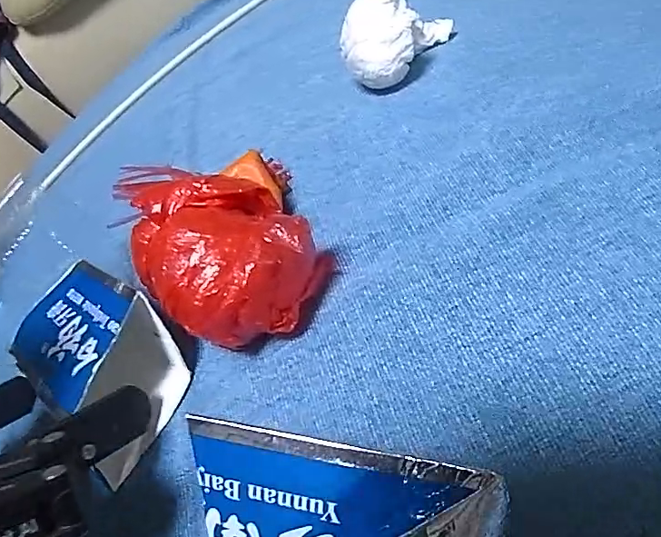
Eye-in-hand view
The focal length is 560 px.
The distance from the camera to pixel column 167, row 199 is 205 mm.
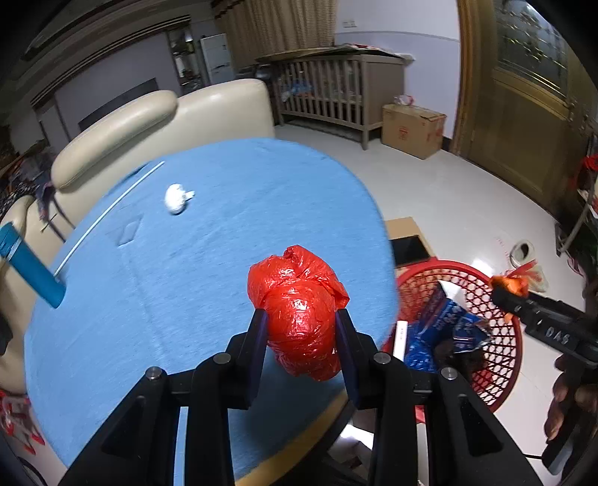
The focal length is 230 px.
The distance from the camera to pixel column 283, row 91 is 2002 mm.
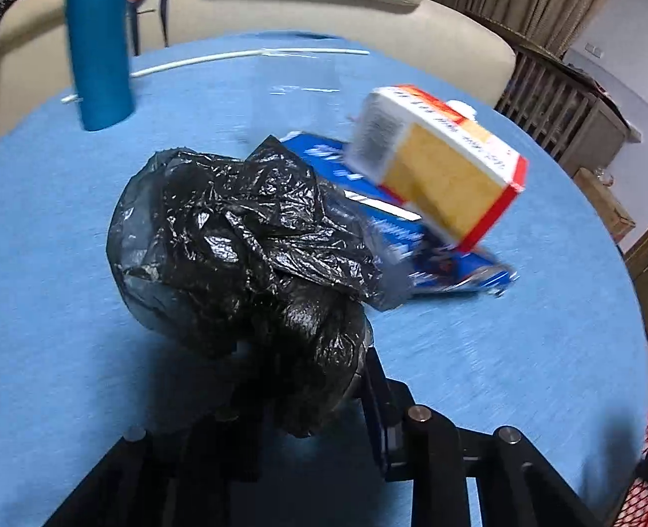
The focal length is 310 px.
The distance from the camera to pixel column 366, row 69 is 455 mm.
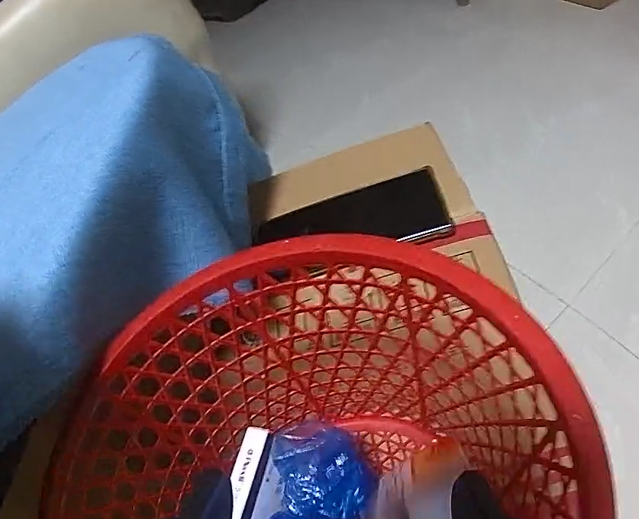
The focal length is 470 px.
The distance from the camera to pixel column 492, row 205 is 923 mm.
